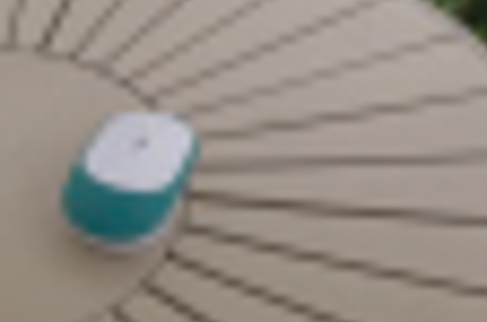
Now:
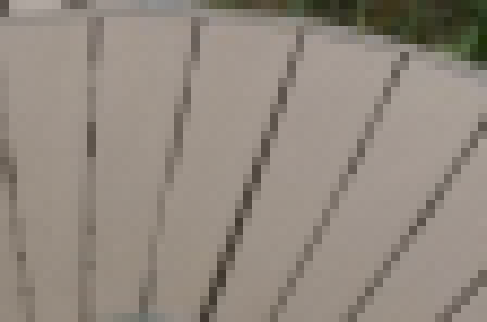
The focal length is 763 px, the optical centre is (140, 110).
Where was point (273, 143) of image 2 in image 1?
out of view
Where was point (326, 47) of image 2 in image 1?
out of view
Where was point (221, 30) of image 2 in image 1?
out of view
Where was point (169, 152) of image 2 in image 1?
out of view
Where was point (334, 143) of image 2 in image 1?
out of view
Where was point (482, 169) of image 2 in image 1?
out of view
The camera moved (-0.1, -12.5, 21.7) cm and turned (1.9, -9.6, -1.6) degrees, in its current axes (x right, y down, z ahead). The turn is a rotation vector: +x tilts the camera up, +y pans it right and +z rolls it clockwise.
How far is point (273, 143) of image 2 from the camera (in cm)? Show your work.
Same point in image 1: out of view, so can't triangulate
Depth by eye ≈ 41.6 cm
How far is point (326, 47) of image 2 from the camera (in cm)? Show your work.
Same point in image 1: out of view, so can't triangulate
Depth by eye ≈ 48.9 cm
